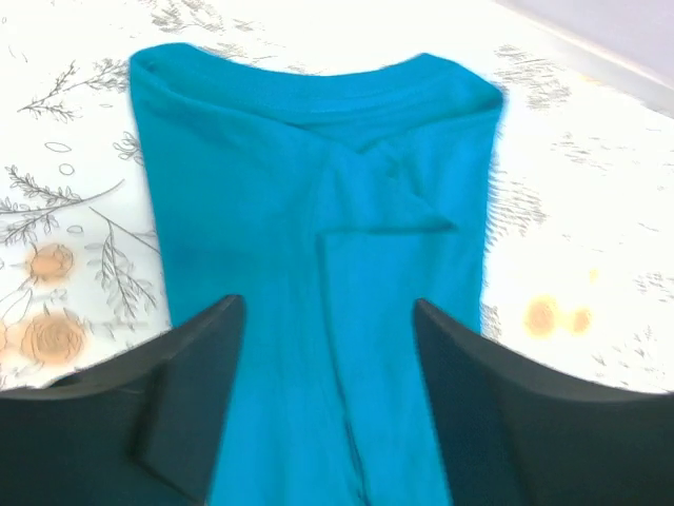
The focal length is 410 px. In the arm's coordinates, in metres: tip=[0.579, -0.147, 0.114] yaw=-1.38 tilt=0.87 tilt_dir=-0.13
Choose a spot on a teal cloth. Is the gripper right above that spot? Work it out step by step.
Teal cloth: pixel (323, 199)
Where the gripper would land: (269, 277)
Offset right in the image ≈ 0.032 m
Offset up in the image ≈ 0.046 m
Image right, in the arm's axes = (cos(yaw), sin(yaw)) = (cos(-1.38), sin(-1.38)) = (0.190, -0.982)
Image up, in the arm's axes = (-sin(yaw), cos(yaw)) = (0.982, 0.190)
Move = offset right × image right + offset up × image up = 0.032 × (0.190, -0.982) + 0.046 × (0.982, 0.190) = (0.051, -0.023) m
Target = tip + move = (0.579, -0.147) + (0.051, -0.023) = (0.630, -0.170) m
Distance to move = √(0.051² + (-0.023)²) = 0.056 m
Lined up (within 0.02 m)? 0.056 ≥ 0.02, so no
